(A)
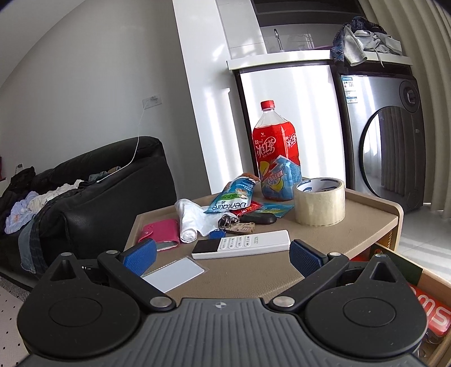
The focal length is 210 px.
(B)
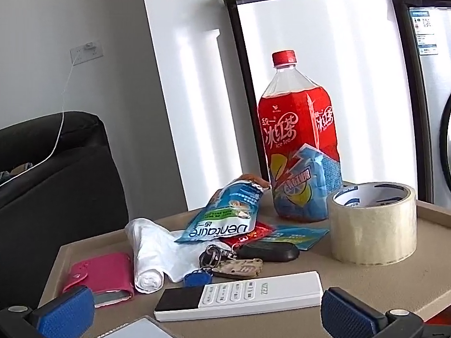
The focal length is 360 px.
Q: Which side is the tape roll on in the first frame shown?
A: right
